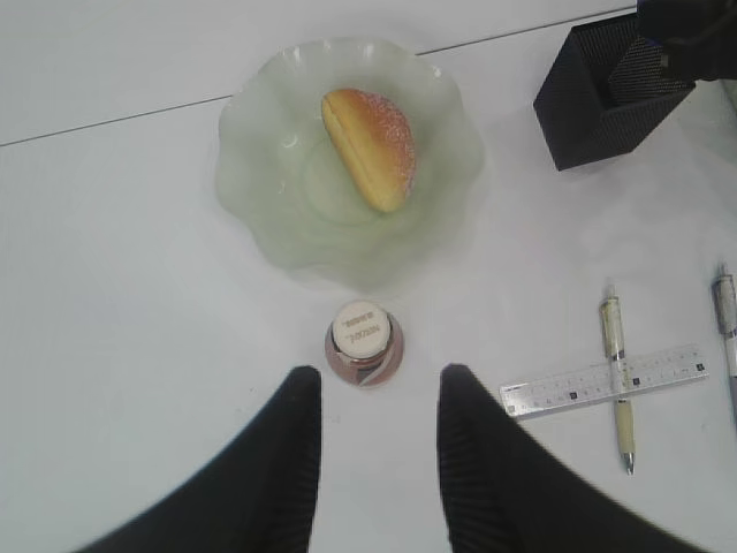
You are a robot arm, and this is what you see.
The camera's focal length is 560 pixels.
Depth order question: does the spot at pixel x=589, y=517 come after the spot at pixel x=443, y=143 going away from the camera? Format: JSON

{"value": false}

